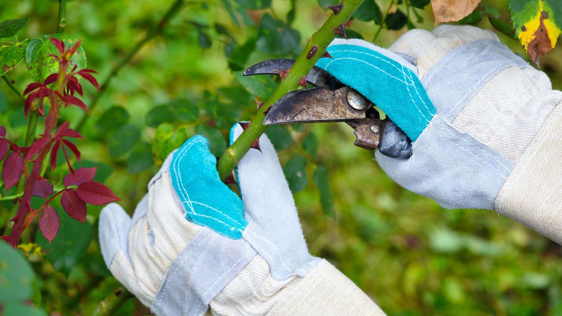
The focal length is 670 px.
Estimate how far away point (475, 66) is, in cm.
52.4
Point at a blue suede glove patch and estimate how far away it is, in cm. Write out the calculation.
Location: (382, 85)
Edges: (328, 46), (430, 120)
Apparent size = √((430 − 328)² + (120 − 46)²) = 126 px
Real size ≈ 9.7 cm
Depth = focal length × real size ÷ apparent size = 670 × 9.7 ÷ 126 = 51.6 cm
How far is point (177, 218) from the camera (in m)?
0.53
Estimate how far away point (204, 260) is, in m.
0.52
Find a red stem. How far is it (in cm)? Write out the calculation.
Location: (40, 159)
Edges: (13, 245), (66, 63)
Apparent size = √((66 − 13)² + (245 − 63)²) = 190 px
Real size ≈ 12.7 cm
Depth = focal length × real size ÷ apparent size = 670 × 12.7 ÷ 190 = 44.8 cm
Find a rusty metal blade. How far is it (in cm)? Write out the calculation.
Location: (313, 107)
Edges: (267, 112), (367, 107)
Apparent size = √((367 − 267)² + (112 − 107)²) = 100 px
Real size ≈ 7.7 cm
Depth = focal length × real size ÷ apparent size = 670 × 7.7 ÷ 100 = 51.6 cm
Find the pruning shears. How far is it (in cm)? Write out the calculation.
Location: (333, 109)
Edges: (247, 69), (411, 145)
Apparent size = √((411 − 247)² + (145 − 69)²) = 181 px
Real size ≈ 14.1 cm
Depth = focal length × real size ÷ apparent size = 670 × 14.1 ÷ 181 = 52.2 cm
